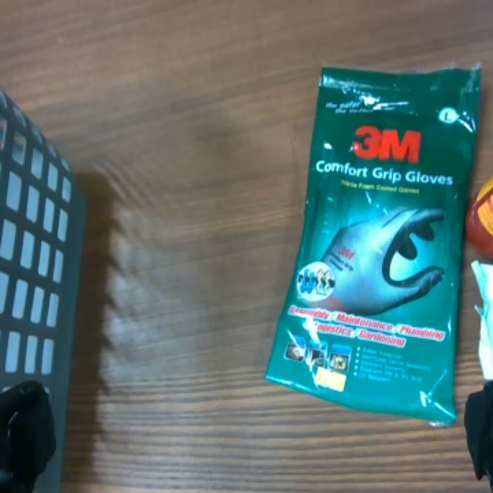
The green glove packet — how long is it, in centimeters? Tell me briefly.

About 28.8cm, I think.

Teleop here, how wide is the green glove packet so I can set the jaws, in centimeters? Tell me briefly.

Best guess: 12.5cm.

